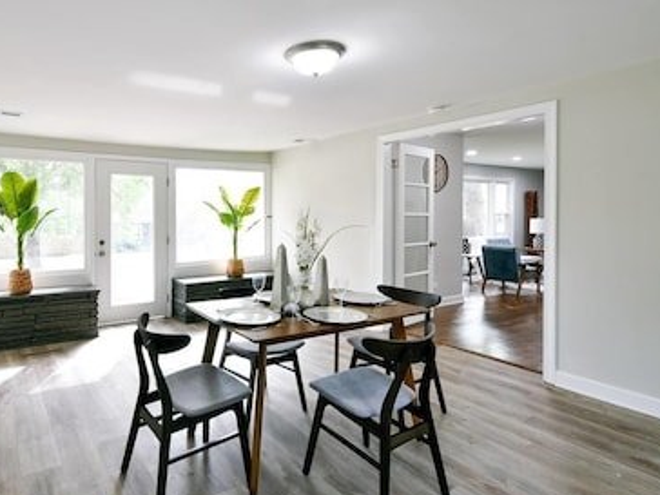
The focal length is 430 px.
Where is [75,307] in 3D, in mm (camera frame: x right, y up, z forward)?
(-2761, -649, 4140)

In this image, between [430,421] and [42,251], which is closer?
[430,421]

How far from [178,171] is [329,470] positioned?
432 centimetres

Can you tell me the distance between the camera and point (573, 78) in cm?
361

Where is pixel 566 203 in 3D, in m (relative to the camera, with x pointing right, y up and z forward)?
(1.69, 0.34, 3.72)

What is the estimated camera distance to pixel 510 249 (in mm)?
7393

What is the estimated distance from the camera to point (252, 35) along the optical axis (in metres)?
2.30

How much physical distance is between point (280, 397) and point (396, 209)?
268cm

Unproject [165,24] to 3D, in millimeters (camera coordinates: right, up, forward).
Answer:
(-866, 1162, 2074)

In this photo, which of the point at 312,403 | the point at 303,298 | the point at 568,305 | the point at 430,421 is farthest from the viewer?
the point at 568,305

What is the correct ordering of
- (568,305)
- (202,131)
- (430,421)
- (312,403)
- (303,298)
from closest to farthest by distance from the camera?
(430,421) → (303,298) → (312,403) → (568,305) → (202,131)

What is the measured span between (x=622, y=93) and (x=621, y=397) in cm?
210

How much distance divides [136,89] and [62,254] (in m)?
2.58

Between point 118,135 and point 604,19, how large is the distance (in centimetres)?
423

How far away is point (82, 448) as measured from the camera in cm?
224

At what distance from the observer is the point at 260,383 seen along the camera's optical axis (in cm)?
200

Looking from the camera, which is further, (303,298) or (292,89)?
(292,89)

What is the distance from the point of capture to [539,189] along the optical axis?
1131 cm

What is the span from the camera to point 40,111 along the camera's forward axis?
11.0 ft

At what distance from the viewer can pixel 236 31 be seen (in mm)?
2234

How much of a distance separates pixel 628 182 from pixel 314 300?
235 centimetres

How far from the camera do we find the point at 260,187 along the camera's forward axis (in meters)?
6.29
